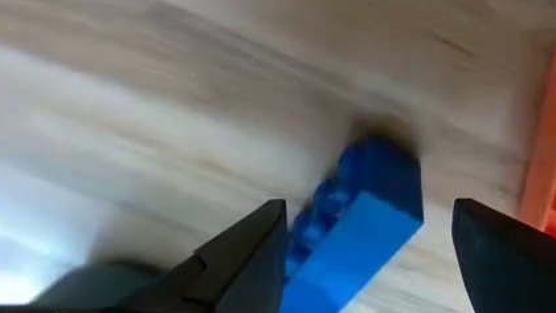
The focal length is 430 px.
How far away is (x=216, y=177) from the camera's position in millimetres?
167

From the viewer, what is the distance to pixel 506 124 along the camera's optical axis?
12.4 centimetres

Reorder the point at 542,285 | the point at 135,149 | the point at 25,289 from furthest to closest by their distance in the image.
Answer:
the point at 25,289 > the point at 135,149 > the point at 542,285

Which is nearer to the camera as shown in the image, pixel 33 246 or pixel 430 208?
pixel 430 208

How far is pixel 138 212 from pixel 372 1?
13.0 cm

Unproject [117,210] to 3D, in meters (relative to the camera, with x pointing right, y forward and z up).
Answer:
(-0.067, 0.192, -0.023)

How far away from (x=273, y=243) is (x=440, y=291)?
107 millimetres

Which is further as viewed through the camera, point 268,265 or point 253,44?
point 253,44

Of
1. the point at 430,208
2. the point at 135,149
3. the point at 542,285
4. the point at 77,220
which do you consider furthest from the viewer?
the point at 77,220

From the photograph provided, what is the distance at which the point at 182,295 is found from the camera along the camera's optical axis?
0.207 ft

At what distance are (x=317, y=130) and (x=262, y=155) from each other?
0.02 metres

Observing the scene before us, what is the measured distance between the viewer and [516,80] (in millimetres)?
116

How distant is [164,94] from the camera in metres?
0.15

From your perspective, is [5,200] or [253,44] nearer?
[253,44]

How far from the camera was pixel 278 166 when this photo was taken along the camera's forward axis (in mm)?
156

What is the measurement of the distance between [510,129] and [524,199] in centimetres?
2.5

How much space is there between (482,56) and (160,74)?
0.10m

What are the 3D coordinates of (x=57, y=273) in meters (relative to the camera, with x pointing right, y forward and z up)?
(-0.108, 0.226, -0.058)

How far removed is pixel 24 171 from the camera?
0.640 feet

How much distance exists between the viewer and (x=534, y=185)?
122 mm

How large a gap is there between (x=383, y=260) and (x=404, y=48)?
6.2cm

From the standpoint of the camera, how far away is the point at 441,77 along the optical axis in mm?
123

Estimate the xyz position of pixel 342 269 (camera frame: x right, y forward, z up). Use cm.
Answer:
(1.9, 12.6, -3.3)
